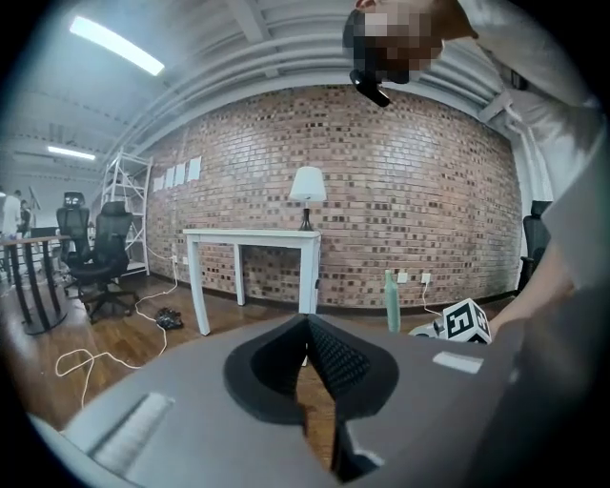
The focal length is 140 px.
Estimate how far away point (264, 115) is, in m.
1.21
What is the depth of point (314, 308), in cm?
118.0
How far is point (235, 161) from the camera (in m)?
1.29
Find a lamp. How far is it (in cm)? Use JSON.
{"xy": [308, 186], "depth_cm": 73.4}
